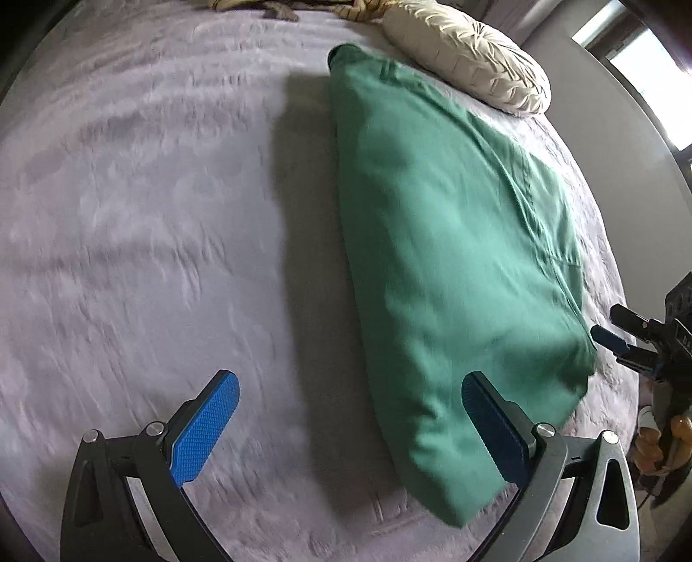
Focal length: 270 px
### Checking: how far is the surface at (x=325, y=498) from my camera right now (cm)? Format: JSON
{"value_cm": 11.6}

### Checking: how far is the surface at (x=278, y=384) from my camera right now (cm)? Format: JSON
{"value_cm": 12.9}

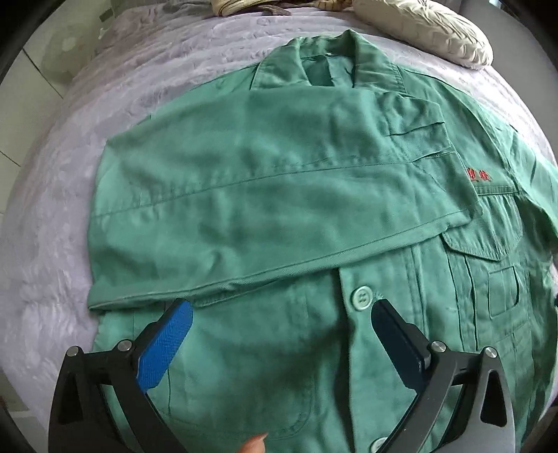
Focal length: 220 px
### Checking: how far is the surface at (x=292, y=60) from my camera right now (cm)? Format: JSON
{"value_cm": 18.8}

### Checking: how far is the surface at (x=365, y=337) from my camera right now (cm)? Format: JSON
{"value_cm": 10.5}

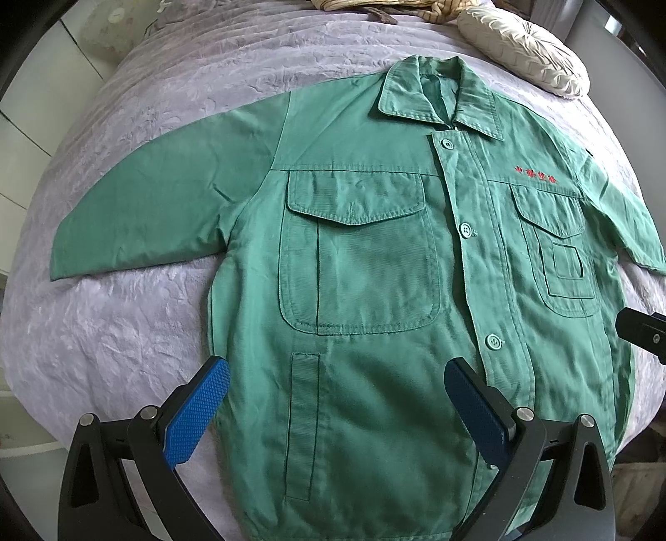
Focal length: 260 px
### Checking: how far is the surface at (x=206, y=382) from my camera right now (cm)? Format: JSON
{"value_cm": 8.6}

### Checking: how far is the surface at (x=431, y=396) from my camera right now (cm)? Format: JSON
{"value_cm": 14.2}

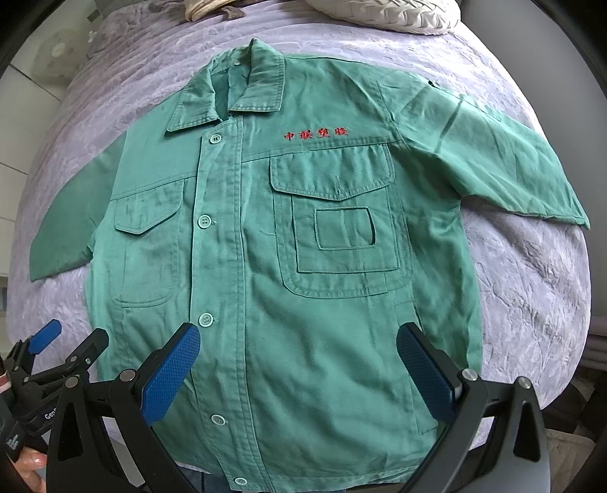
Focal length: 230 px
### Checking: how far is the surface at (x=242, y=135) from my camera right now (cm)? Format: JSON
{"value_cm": 21.3}

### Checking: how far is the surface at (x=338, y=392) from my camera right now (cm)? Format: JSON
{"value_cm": 14.6}

